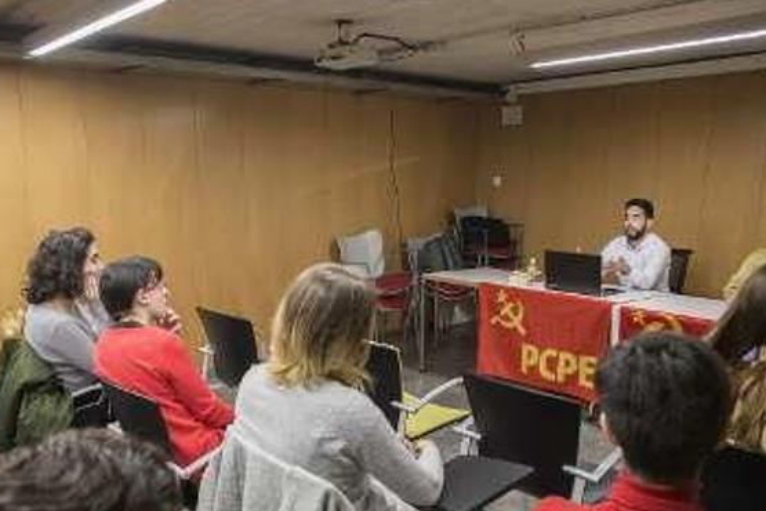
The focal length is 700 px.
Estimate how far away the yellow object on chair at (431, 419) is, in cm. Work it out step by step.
Endpoints: (404, 397), (468, 415)
Actual size: about 24.5 cm
Size in pixels = sqrt((468 - 404)^2 + (415 - 397)^2) = 66 px
Distance = focal length * actual size / size in pixels = 700 * 24.5 / 66 = 259.8 cm
